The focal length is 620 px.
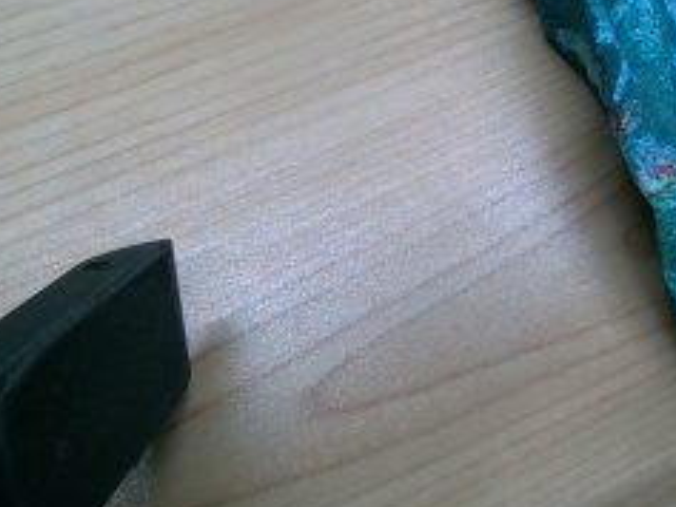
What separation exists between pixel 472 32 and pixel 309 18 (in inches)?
1.35

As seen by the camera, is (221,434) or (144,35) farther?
(144,35)

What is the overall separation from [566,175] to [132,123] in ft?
0.269

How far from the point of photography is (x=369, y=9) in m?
0.130

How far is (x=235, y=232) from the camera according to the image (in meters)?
0.111

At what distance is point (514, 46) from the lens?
12.3cm

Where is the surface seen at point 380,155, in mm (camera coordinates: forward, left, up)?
(115, -8, 18)

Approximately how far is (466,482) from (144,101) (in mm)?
91

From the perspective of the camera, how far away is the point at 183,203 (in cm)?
11.4

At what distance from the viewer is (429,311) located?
0.101 m

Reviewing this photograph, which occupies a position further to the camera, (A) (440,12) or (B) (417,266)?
(A) (440,12)

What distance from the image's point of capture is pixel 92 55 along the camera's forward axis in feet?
0.430

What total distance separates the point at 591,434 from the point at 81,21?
127 millimetres

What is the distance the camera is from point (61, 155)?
0.398 ft

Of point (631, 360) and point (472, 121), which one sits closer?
point (631, 360)

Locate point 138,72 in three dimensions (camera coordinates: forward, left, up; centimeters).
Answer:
(12.8, 3.9, 3.6)

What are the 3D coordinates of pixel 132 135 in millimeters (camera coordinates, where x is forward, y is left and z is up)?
(122, 38, 22)

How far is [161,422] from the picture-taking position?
0.083m

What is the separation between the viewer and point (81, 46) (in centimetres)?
13.2

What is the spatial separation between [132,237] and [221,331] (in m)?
0.024

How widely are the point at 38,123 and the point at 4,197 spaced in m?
0.016
